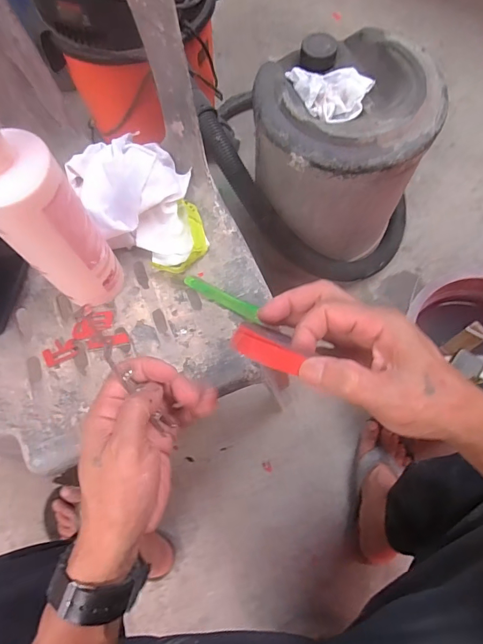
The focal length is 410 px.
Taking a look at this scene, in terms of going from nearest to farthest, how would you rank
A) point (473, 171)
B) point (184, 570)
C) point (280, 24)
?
point (184, 570), point (473, 171), point (280, 24)

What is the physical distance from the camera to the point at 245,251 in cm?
50.6

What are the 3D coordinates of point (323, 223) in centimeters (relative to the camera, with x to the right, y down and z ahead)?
(14.6, -17.6, 72.0)

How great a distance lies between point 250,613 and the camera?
70.3 cm

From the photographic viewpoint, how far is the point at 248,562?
738mm

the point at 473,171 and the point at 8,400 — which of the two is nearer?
the point at 8,400

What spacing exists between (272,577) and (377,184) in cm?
69.8

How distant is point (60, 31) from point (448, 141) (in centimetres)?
89.2

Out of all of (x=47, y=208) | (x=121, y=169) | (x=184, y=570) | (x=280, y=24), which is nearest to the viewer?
(x=47, y=208)

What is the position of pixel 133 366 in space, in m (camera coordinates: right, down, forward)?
(-0.083, 0.034, 0.313)

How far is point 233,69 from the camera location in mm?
1121

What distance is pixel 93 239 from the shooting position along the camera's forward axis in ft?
1.398

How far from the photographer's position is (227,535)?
75.7 cm

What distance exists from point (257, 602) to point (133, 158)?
2.434ft

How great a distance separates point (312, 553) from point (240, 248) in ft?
1.896

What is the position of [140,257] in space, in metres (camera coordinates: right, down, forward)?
(-0.135, -0.085, 0.540)

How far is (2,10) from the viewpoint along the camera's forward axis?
15.94 inches

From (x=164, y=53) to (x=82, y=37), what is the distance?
0.331 metres

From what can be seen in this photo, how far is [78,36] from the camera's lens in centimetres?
66.6

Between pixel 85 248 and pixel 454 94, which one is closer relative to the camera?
pixel 85 248

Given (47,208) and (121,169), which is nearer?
(47,208)

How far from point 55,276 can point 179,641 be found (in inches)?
15.36

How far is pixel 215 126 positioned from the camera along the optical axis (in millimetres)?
709
